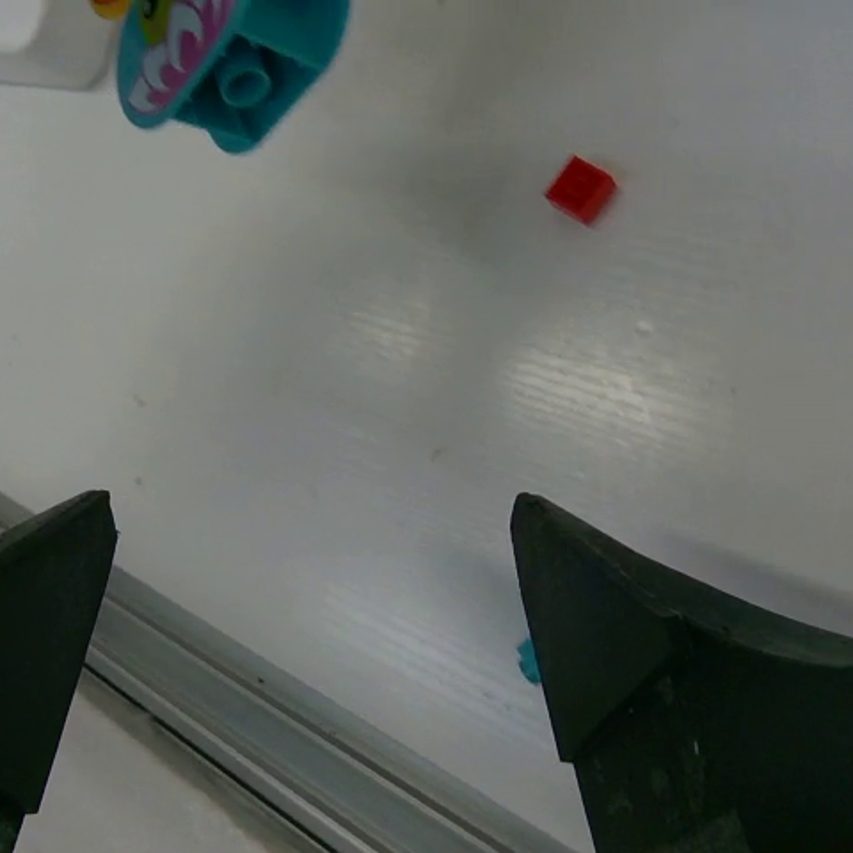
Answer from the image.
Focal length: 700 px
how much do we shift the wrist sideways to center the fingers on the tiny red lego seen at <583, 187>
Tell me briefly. Approximately 3.4 in to the right.
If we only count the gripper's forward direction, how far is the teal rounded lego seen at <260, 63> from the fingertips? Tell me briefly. Close to 3.5 in.
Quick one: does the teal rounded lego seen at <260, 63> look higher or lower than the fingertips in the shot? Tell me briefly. In the shot, the teal rounded lego seen at <260, 63> appears higher than the fingertips.
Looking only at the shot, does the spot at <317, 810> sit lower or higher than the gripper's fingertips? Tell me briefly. The spot at <317, 810> is lower in the shot.
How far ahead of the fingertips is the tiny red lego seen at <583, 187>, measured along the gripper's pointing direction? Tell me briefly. Looks like 4.9 in.
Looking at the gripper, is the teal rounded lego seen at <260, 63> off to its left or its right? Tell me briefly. Looks like left.
